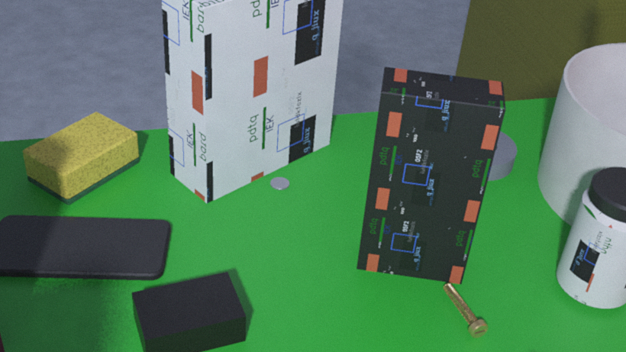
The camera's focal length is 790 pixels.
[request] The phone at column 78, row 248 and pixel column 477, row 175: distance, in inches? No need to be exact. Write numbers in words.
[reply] Thirteen inches.
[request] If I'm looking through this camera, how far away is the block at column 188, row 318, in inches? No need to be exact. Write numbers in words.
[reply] Twenty-three inches.
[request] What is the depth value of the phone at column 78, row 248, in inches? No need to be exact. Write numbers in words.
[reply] Twenty-six inches.
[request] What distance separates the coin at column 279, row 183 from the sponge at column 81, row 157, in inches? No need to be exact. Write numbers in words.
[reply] Seven inches.
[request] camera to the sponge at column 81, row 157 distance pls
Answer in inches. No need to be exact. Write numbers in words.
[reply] Twenty-eight inches.
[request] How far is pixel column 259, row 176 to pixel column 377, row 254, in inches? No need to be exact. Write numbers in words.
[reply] Six inches.
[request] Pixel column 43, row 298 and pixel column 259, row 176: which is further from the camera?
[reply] Pixel column 259, row 176.
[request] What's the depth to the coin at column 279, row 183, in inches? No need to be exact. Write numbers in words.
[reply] Thirty inches.
